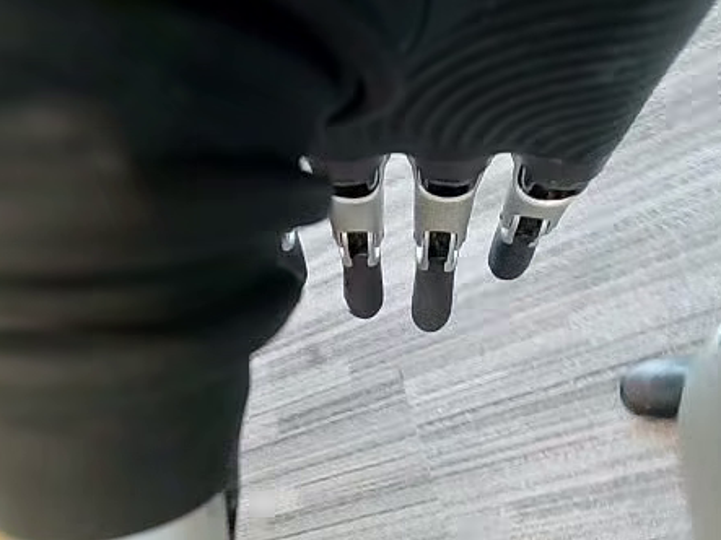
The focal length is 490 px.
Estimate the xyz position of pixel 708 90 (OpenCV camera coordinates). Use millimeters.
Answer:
(351, -181, 494)

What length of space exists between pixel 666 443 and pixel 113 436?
21.81 inches

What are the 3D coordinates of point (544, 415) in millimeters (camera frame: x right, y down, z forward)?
(206, 163, 522)

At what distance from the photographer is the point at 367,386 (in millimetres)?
636

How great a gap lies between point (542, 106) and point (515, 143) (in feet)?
0.036

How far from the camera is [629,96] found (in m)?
0.076

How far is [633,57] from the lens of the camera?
0.065 metres

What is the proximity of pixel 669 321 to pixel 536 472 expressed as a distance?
0.215 meters

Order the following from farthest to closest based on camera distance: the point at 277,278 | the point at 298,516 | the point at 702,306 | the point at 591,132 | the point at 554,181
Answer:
the point at 298,516 > the point at 702,306 > the point at 554,181 > the point at 591,132 > the point at 277,278

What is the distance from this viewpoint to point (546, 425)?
520mm

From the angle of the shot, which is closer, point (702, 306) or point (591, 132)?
point (591, 132)

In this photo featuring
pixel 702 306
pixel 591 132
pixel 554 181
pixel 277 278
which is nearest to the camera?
pixel 277 278

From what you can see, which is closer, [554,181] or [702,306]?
[554,181]

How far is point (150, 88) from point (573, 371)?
0.550 metres

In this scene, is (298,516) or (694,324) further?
(298,516)

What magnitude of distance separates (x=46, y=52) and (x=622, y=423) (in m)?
0.564

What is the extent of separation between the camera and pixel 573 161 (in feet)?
0.318

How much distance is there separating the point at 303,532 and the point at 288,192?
0.715m

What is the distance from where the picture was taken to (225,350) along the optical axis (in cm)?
5.5

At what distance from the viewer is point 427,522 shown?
0.572 m

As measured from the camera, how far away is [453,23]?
0.182 feet

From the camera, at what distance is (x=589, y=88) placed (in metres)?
0.070

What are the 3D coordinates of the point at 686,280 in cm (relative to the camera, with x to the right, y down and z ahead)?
(32.9, 1.0, 47.7)
